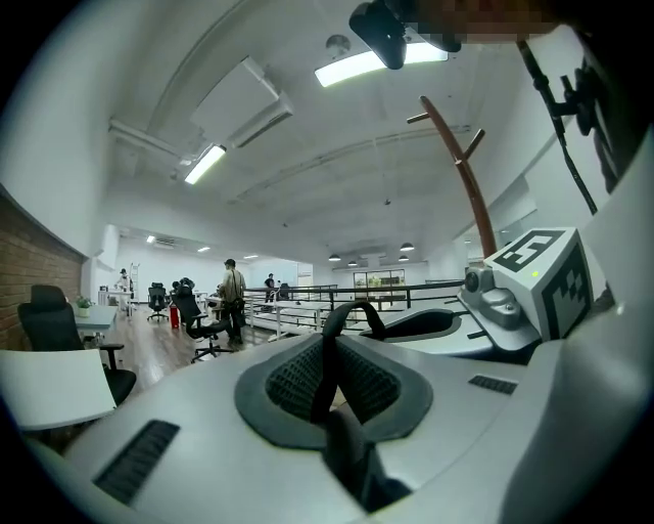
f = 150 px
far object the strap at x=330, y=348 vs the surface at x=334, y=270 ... the surface at x=334, y=270
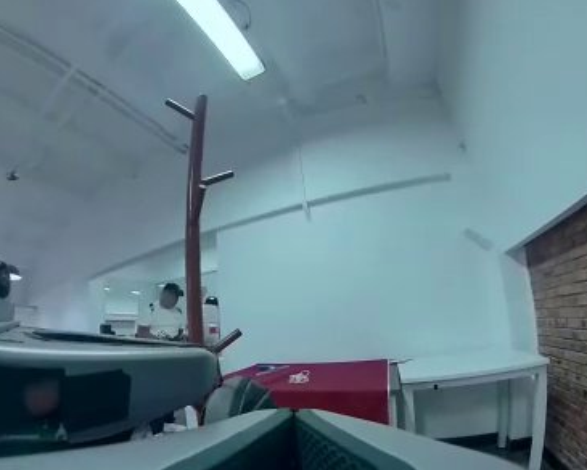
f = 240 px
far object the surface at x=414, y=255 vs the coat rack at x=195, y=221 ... the surface at x=414, y=255
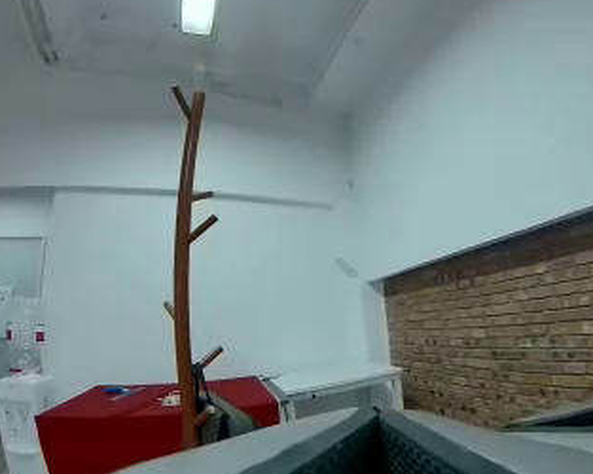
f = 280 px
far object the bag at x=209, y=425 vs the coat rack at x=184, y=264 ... the coat rack
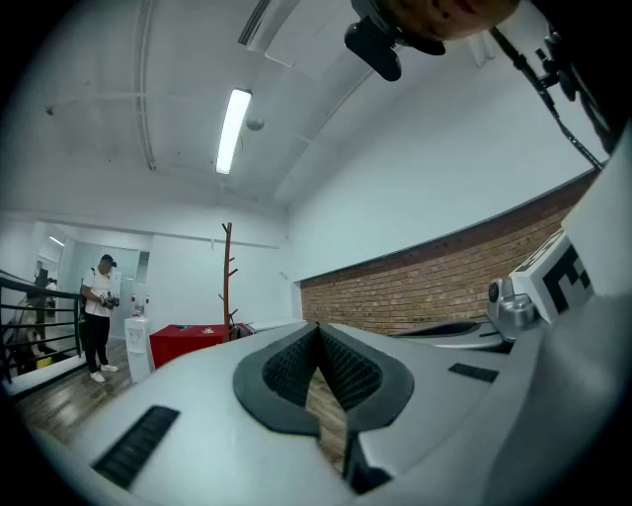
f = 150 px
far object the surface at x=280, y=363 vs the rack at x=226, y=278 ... the rack at x=226, y=278
